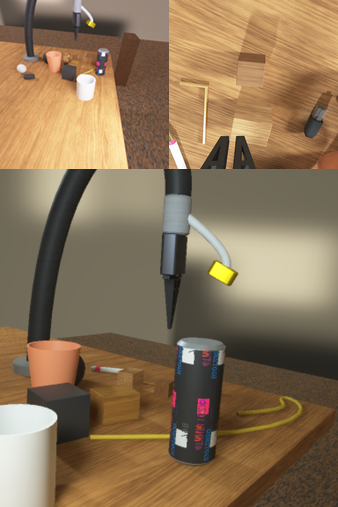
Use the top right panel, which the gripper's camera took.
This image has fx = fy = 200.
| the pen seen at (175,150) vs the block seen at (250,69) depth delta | 7.0 centimeters |
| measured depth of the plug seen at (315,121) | 22.2 centimeters |
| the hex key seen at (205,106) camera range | 23.1 centimeters |
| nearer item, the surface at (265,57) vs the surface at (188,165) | the surface at (265,57) |
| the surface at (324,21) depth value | 18.9 centimeters |
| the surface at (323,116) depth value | 22.4 centimeters |
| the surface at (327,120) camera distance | 23.8 centimeters |
